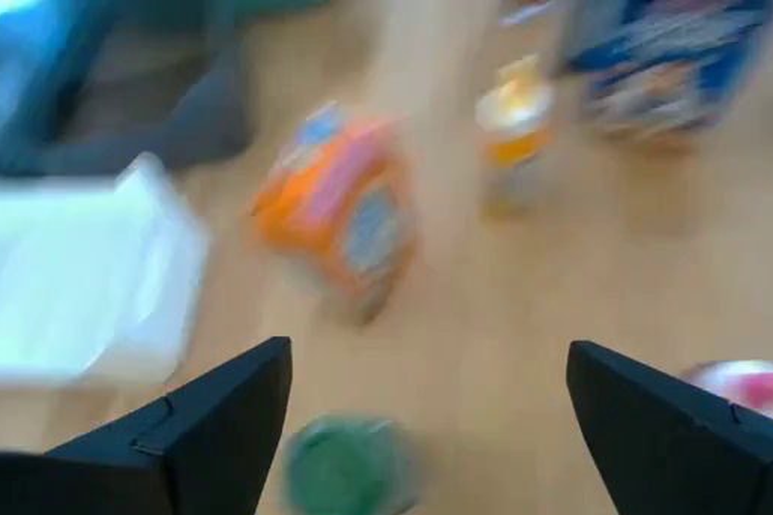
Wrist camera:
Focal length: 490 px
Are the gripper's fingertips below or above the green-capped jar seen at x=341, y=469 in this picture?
In the picture, the gripper's fingertips are above the green-capped jar seen at x=341, y=469.
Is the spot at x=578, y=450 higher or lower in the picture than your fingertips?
In the picture, the spot at x=578, y=450 appears lower than the fingertips.
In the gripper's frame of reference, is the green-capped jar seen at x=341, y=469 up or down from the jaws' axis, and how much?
Jog 80 millimeters down.
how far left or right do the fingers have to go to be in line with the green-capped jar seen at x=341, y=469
26 millimeters left, more or less.
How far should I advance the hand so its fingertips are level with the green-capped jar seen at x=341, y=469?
About 55 millimeters along the axis.
